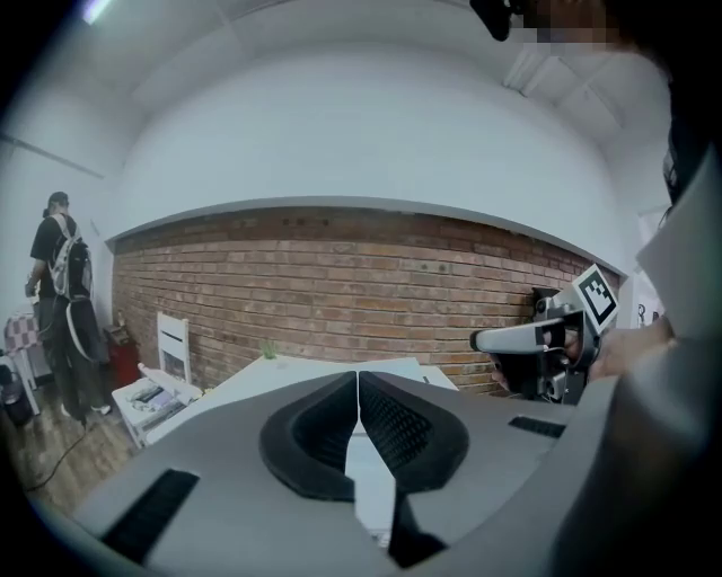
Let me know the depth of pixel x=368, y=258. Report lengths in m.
0.716
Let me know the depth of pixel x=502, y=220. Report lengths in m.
0.576
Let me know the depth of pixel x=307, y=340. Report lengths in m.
0.717
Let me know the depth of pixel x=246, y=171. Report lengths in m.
0.591
